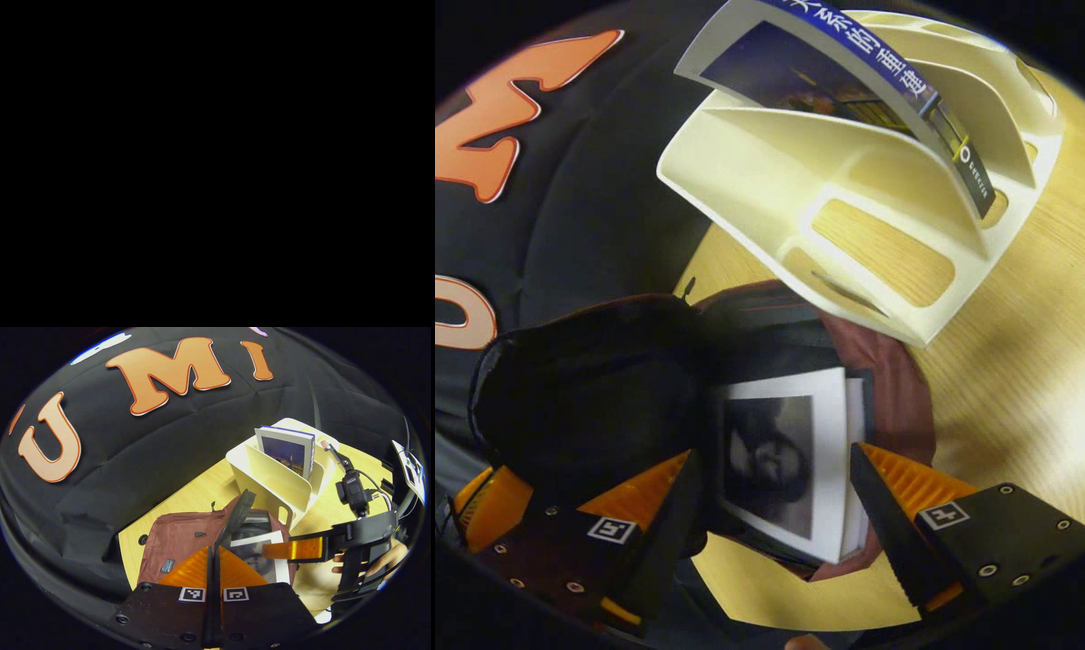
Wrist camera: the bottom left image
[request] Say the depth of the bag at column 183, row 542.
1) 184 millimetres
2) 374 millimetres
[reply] 2)
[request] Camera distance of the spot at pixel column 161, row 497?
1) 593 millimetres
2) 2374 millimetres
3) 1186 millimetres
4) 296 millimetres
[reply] 1)
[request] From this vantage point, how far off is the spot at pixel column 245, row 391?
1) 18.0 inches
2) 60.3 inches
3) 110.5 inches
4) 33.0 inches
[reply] 1)
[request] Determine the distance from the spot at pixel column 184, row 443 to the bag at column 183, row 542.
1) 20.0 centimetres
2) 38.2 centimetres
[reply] 2)
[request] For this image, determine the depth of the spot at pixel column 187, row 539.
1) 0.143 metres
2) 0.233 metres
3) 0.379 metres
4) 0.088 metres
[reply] 3)
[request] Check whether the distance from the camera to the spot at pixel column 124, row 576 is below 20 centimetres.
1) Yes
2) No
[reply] 2)
